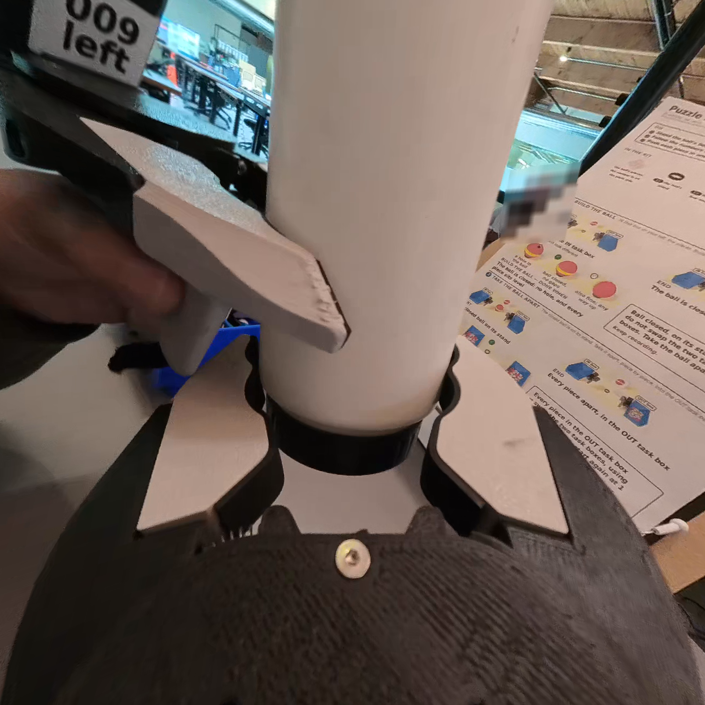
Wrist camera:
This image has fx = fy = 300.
In this photo, does the grey table located at <57, 419> lie less than 20 cm from the point the shot was taken from? -> No
What's the distance to the black cap located at <343, 450> from the camera position? -> The depth is 9.6 cm.
Of the two, the spot at pixel <307, 423> and the spot at pixel <476, 520>, which one is farther back? -> I'd go with the spot at pixel <307, 423>.
What distance separates the spot at pixel <106, 78> from the camera? -> Close to 12.0 cm.
